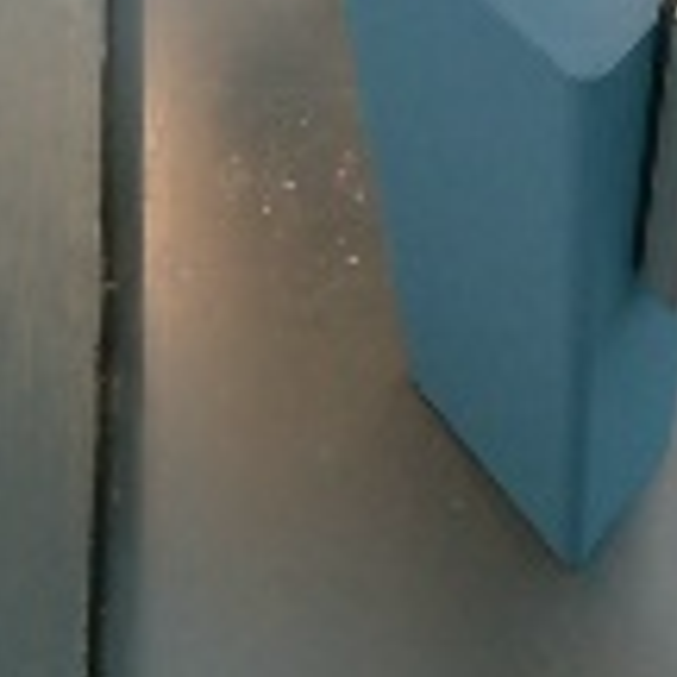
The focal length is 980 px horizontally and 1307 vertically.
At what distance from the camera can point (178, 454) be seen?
211 millimetres

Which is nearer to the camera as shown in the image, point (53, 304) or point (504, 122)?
point (504, 122)

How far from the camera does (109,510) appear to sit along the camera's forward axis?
209 millimetres

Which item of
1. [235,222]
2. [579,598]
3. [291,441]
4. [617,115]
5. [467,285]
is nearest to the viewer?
[617,115]

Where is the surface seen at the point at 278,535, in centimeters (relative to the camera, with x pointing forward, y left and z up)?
(19.8, 1.1, -2.9)

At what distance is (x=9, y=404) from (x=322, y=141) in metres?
0.085

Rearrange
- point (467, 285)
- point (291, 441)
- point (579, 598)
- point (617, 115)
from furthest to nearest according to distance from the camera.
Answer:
point (291, 441) > point (579, 598) > point (467, 285) > point (617, 115)

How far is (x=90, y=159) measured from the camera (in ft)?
0.763

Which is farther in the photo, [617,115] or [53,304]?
[53,304]

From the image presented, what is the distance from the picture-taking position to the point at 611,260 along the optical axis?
13.0 cm

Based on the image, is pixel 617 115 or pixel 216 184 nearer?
pixel 617 115

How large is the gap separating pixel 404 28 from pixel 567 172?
1.19 inches

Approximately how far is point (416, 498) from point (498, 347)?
42mm

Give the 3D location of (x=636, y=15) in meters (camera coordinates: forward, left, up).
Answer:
(0.107, -0.034, 0.028)

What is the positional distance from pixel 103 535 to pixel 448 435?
0.070 m

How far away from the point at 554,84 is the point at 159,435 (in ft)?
0.417

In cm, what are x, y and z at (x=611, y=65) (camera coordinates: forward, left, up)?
(10.5, -3.0, 2.3)

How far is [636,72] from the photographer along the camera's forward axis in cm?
10.9

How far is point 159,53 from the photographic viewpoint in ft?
0.864

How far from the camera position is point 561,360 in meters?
0.144

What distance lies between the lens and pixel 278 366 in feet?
0.705

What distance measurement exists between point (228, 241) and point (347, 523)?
63mm

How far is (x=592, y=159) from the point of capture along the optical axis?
11.4 cm
